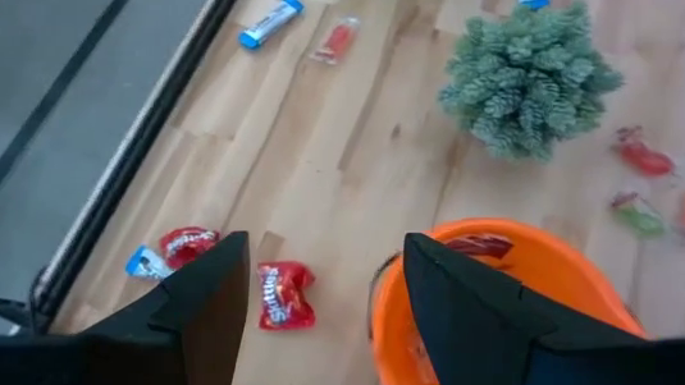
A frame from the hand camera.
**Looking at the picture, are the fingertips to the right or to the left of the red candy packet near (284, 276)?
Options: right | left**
right

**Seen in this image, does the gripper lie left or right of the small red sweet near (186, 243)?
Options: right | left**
right

